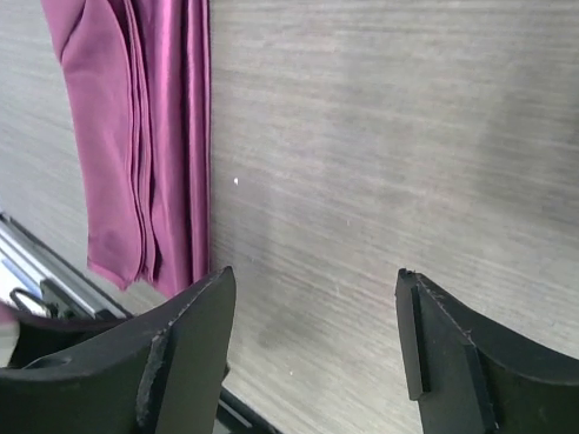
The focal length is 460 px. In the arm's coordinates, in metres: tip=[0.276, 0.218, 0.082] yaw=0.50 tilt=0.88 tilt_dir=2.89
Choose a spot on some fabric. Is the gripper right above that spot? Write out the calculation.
Fabric: at (125, 7)
Going straight down, the gripper lands at: (423, 230)
Error right in the picture: about -0.202 m
Error up in the picture: about 0.101 m
Picture right, in the arm's axes = (cos(yaw), sin(yaw)) = (cos(0.50), sin(0.50)) = (0.878, 0.479)
Picture up, in the arm's axes = (-sin(yaw), cos(yaw)) = (-0.479, 0.878)
Move = error right * picture right + error up * picture up = -0.202 * (0.878, 0.479) + 0.101 * (-0.479, 0.878) = (-0.226, -0.008) m
New position = tip + move = (0.276, 0.218) + (-0.226, -0.008) = (0.050, 0.210) m
Distance to move = sqrt((-0.226)^2 + (-0.008)^2) = 0.226 m
Lined up (within 0.02 m)? 0.226 >= 0.02, so no
